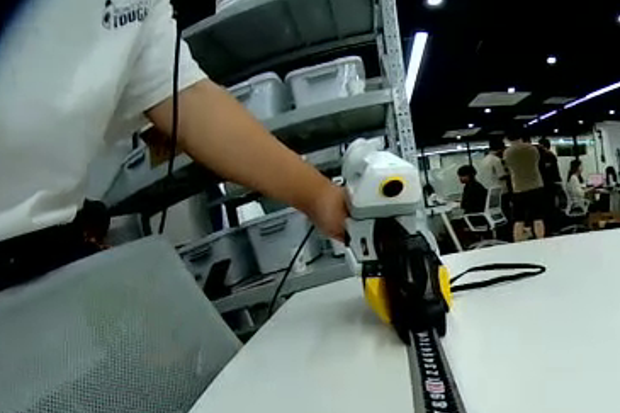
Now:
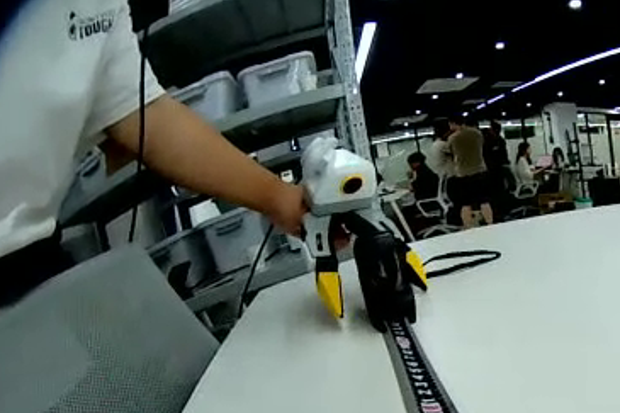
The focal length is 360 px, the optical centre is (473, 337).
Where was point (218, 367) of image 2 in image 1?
[236, 367]
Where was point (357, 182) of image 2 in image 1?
[397, 186]
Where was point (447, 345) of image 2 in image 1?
[476, 358]
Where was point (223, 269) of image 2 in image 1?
[265, 269]
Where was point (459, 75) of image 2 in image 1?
[511, 89]
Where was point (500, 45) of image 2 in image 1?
[551, 59]
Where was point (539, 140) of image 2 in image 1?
[590, 158]
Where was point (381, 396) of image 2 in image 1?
[394, 411]
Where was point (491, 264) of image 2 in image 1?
[534, 278]
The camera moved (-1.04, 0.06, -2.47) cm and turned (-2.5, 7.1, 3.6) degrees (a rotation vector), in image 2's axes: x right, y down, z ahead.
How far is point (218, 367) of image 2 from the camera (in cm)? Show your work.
In image 1: (236, 367)
Lens distortion: too large to triangulate
Depth ≈ 31.2 cm
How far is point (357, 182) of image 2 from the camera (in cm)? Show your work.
In image 1: (397, 186)
Lens distortion: too large to triangulate
Depth ≈ 35.2 cm
